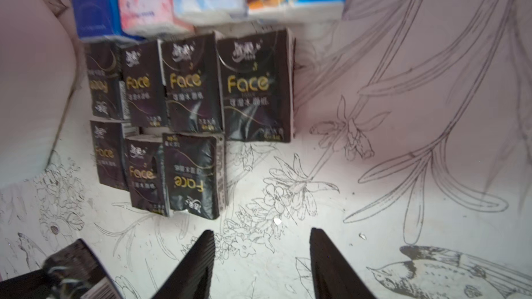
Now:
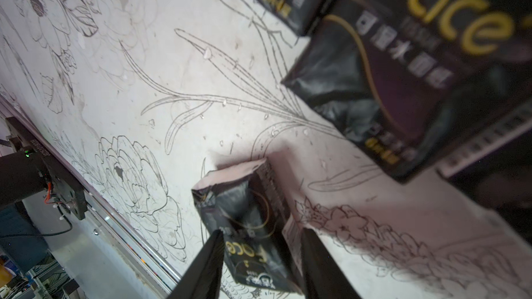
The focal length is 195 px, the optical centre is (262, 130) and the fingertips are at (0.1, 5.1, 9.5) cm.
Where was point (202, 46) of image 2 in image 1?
[122, 204]
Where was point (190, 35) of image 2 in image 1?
[117, 203]
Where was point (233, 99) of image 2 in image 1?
[140, 219]
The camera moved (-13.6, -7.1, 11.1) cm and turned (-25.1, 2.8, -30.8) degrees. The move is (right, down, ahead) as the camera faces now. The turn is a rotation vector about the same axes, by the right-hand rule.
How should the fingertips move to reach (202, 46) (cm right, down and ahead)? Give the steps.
In image 1: (122, 204)
Lens distortion: small
Without the rotation = (122, 204) rotated by (25.1, -2.8, 30.8) degrees = (108, 32)
Disparity in x = 108 − 202 = -94 px
Pixels from centre = 108 − 262 = -154 px
Depth = (focal length × move right − pixels from centre × move ahead) / disparity = (195 × (-13.6) − (-154) × 11.1) / (-94) = (-2652 − (-1709.4)) / (-94) = -942.6 / (-94) = 10.0 cm
Right of the camera ≈ -3.1 cm
Down from the camera ≈ -4.0 cm
Offset = (right, down, depth) − fingertips = (-3.1, -4.0, 10.0) − (0.1, 5.1, 9.5) = (-3.2, -9.1, 0.5) cm
Between the fingers? no
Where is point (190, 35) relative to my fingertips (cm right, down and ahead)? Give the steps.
In image 1: (117, 203)
Lens distortion: small
Without the rotation = (117, 203) rotated by (25.1, -2.8, 30.8) degrees = (103, 28)
Disparity in x = 103 − 190 = -87 px
Pixels from centre = 103 − 262 = -159 px
Depth = (focal length × move right − pixels from centre × move ahead) / disparity = (195 × (-13.6) − (-159) × 11.1) / (-87) = (-2652 − (-1764.9)) / (-87) = -887.1 / (-87) = 10.2 cm
Right of the camera ≈ -3.8 cm
Down from the camera ≈ -4.6 cm
Offset = (right, down, depth) − fingertips = (-3.8, -4.6, 10.2) − (0.1, 5.1, 9.5) = (-3.9, -9.7, 0.7) cm
Between the fingers? no
